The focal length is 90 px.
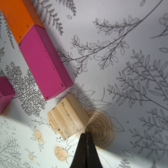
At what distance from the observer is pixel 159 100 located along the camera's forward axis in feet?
0.23

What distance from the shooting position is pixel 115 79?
79 millimetres

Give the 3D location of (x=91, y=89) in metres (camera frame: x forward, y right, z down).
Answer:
(0.088, 0.007, 0.005)

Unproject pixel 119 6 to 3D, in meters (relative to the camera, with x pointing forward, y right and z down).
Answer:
(0.071, 0.027, -0.054)

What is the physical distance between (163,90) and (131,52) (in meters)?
0.03

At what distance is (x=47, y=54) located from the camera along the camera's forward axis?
82 millimetres

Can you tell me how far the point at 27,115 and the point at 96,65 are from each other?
11.0cm

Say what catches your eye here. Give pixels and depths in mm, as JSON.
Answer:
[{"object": "orange block", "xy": [17, 17], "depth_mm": 89}, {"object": "magenta block", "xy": [43, 64], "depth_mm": 85}, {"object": "plain wood cube", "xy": [68, 116], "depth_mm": 85}]

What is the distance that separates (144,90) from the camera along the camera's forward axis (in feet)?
0.24

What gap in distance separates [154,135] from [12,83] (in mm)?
167

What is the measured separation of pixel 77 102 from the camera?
0.09 metres

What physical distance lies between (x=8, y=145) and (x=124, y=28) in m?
0.22

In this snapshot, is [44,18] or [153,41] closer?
[153,41]

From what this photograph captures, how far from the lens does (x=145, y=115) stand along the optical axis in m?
0.07

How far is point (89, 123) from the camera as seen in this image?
0.09 m

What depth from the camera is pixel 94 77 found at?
0.280 feet

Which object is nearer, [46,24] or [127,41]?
[127,41]

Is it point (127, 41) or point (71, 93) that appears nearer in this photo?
point (127, 41)
